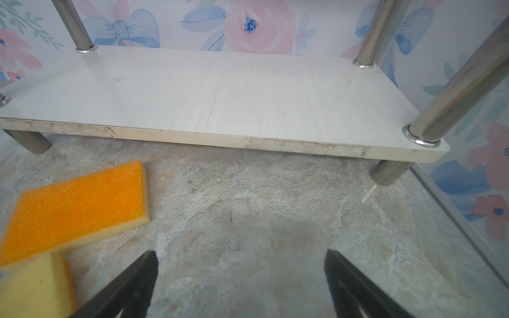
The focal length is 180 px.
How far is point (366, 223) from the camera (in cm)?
18.8
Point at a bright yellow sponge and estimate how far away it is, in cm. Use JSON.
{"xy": [36, 290], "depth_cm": 13.3}
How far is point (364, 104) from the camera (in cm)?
21.1
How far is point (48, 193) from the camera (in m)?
0.18
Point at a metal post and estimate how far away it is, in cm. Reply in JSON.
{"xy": [444, 107], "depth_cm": 15.3}
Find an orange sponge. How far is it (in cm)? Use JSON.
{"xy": [66, 214], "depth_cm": 17.0}
